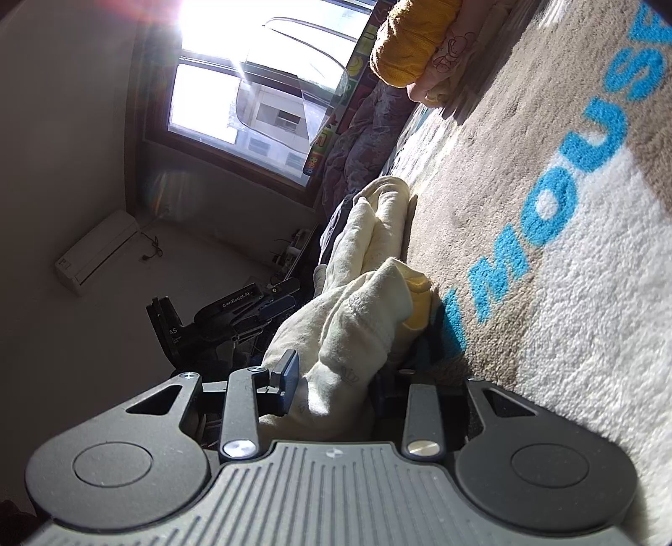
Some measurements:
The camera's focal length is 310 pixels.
which one is more distant the garment at (x=348, y=336) or the blanket at (x=566, y=261) The garment
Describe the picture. A dark grey gripper is in front of a cream fleecy item on a fuzzy beige and white blanket with blue lettering, in a tilted view of a room with a bright window and a white wall unit.
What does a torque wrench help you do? It helps you tighten a bolt or nut to a set torque.
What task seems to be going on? Handling or folding soft fabric items
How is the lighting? Bright sunlit window, lens flare, dim walls
